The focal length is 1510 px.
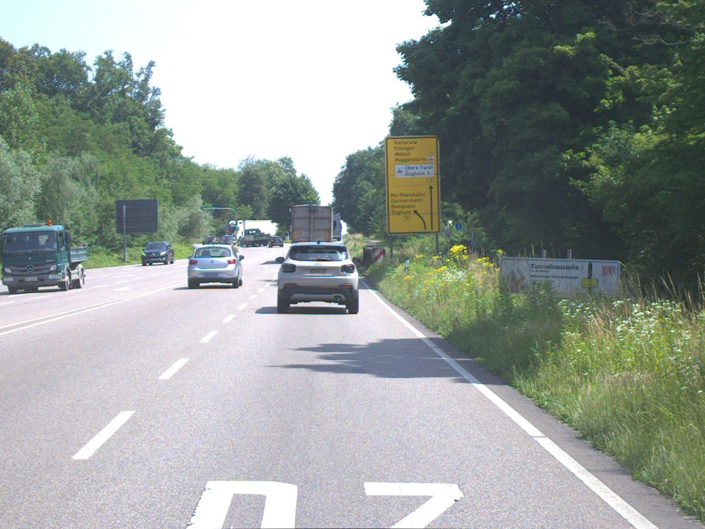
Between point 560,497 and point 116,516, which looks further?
point 560,497

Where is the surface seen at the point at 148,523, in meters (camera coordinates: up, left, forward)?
(-1.39, 1.10, 8.14)

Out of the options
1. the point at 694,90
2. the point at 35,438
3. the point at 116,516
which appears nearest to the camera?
the point at 116,516

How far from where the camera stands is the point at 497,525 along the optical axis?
820 centimetres

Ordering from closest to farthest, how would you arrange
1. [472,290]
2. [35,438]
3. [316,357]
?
[35,438], [316,357], [472,290]

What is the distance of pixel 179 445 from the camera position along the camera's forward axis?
1116 cm

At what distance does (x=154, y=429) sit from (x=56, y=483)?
2.71 meters

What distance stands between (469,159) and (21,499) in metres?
48.5

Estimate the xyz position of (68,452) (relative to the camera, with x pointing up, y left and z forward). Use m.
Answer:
(-1.34, 2.04, 10.81)

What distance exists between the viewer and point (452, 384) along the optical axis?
16191mm

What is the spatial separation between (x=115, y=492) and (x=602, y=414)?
4.39 m

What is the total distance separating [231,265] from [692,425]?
125ft

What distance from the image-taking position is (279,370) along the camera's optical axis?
687 inches

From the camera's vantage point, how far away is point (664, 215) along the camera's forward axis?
43.2 metres

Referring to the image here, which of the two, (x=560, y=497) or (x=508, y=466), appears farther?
(x=508, y=466)

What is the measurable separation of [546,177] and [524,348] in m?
33.4

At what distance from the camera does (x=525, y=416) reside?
13.2 meters

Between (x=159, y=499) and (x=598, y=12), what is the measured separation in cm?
4444

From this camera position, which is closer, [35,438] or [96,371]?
[35,438]

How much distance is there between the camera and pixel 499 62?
182ft

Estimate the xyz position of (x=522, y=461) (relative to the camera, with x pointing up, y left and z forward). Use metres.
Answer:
(-1.38, -1.20, 10.63)

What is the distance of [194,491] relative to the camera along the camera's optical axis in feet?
30.5

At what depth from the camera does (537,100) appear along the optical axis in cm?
5128
